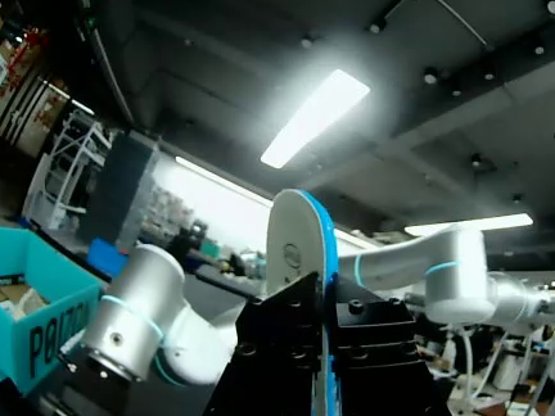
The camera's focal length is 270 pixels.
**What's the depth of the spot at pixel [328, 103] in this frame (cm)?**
201.9 centimeters

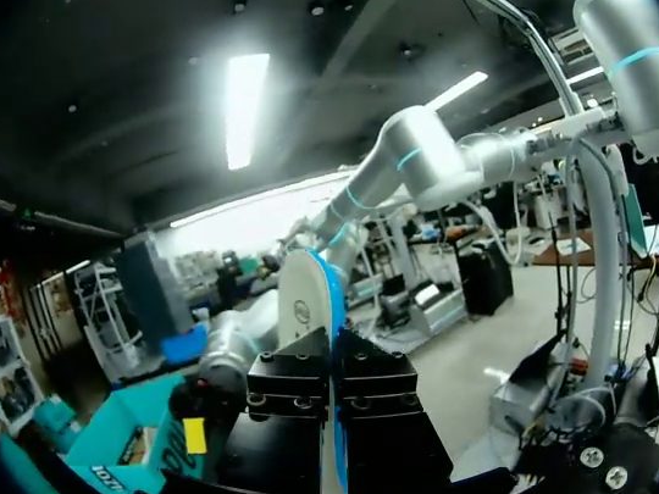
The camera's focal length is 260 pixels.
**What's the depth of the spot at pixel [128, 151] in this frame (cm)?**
221.8 centimeters

